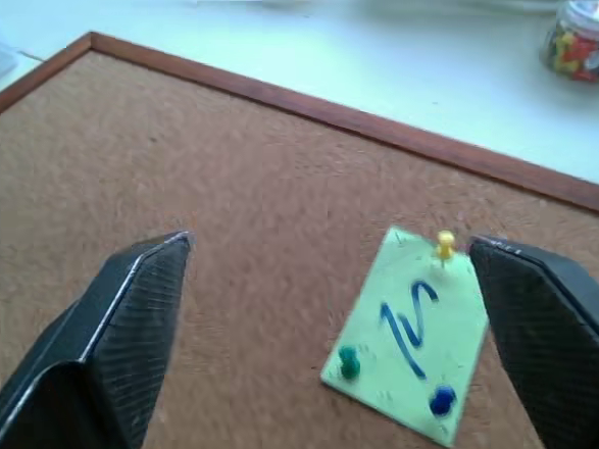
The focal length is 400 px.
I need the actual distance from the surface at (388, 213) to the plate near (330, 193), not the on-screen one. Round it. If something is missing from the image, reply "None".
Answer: None
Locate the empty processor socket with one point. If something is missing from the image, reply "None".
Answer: None
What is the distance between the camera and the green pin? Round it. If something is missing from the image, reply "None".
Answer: Around 6 in
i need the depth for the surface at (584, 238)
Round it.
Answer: Around 7 in
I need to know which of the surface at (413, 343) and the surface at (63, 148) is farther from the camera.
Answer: The surface at (63, 148)
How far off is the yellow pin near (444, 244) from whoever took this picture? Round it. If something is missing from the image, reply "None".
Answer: Around 7 in
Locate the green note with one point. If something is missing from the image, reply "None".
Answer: (412, 335)
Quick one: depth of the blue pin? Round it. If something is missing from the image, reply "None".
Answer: Around 6 in
